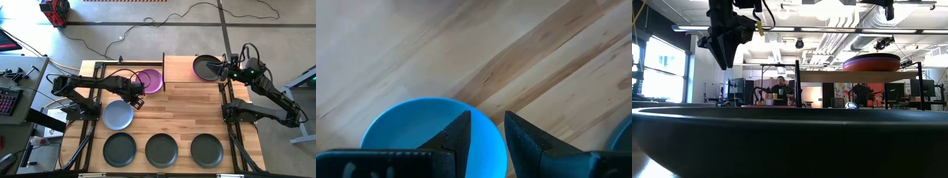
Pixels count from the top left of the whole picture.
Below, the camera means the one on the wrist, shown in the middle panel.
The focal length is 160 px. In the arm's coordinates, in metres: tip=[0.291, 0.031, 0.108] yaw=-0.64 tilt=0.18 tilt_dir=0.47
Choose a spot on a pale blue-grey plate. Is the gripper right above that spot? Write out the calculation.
Pale blue-grey plate: pixel (415, 131)
Where the gripper would land: (475, 88)
Offset right in the image: about -0.087 m
Offset up in the image: about -0.060 m
Image right, in the arm's axes = (cos(yaw), sin(yaw)) = (cos(-0.64), sin(-0.64)) = (0.802, -0.597)
Image up, in the arm's axes = (-sin(yaw), cos(yaw)) = (0.597, 0.802)
Move = offset right * image right + offset up * image up = -0.087 * (0.802, -0.597) + (-0.060) * (0.597, 0.802) = (-0.106, 0.004) m
Target = tip + move = (0.291, 0.031) + (-0.106, 0.004) = (0.185, 0.035) m
Distance to move = sqrt((-0.106)^2 + 0.004^2) = 0.106 m
Lined up (within 0.02 m)? 0.106 >= 0.02, so no
